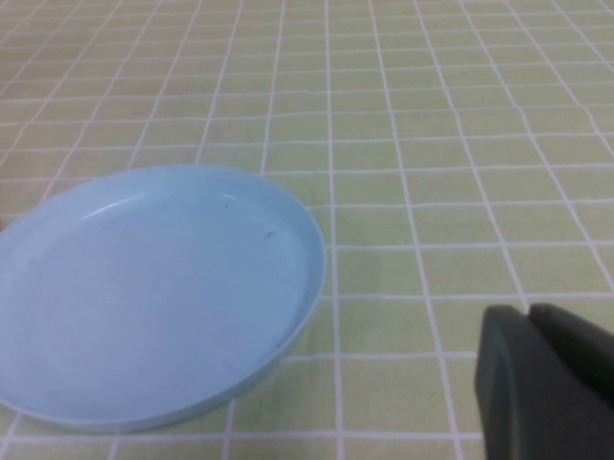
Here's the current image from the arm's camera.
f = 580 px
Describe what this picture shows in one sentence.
A light blue plate sits on a greenish-beige tiled surface, with part of a dark gripper visible in the lower right corner.

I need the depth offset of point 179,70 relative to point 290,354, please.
about 0.307 m

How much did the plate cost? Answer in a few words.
Can't tell from the photo.

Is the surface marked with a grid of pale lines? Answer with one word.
Yes

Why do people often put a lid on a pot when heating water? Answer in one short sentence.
A lid keeps heat in so the water boils faster.

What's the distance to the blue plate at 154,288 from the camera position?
about 0.339 m

